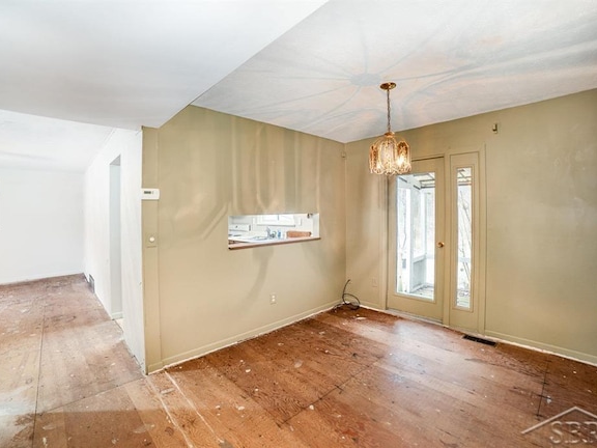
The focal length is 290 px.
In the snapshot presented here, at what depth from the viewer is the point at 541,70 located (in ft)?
7.44

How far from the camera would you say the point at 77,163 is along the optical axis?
5.66m

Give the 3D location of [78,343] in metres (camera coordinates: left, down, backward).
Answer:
(2.46, 1.35, -3.40)

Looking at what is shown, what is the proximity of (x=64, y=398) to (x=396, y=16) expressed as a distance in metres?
3.59

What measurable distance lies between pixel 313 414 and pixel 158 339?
1.59 metres

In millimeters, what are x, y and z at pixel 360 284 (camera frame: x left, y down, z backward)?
(-968, 943, -4500)

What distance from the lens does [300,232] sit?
484 centimetres

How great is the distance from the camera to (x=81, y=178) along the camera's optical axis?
23.6 ft

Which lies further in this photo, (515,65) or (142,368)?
(142,368)

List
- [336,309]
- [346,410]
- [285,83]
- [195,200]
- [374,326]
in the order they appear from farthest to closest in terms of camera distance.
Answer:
[336,309] > [374,326] > [195,200] > [285,83] > [346,410]

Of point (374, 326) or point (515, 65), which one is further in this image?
point (374, 326)

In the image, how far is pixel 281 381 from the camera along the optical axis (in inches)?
99.0

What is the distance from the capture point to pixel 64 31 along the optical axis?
1.29 meters

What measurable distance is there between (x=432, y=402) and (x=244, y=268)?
7.28 feet

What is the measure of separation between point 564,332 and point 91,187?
283 inches

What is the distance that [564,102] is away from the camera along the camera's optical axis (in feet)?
8.97

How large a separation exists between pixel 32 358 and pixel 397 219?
4437mm

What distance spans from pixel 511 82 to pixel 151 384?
13.3ft

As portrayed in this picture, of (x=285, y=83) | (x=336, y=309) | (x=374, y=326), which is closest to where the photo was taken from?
(x=285, y=83)

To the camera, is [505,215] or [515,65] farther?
[505,215]

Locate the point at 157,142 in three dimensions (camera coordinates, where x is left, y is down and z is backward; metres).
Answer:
(1.30, -0.75, -2.75)

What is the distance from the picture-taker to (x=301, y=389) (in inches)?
94.1

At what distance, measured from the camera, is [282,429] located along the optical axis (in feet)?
6.41
